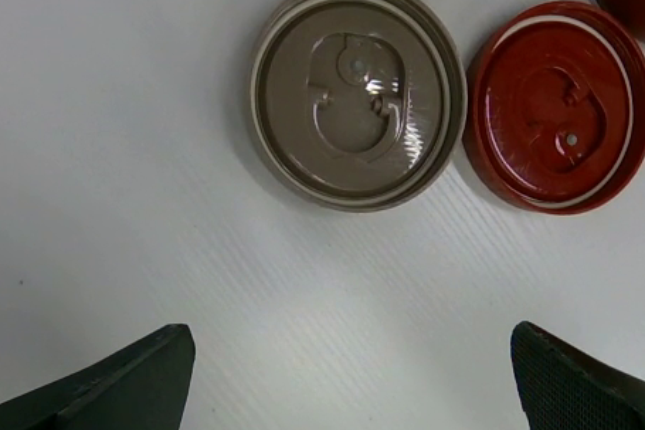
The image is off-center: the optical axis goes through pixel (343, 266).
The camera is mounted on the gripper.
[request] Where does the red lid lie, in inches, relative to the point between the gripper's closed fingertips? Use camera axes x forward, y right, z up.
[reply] [6.7, 4.9, 4.2]
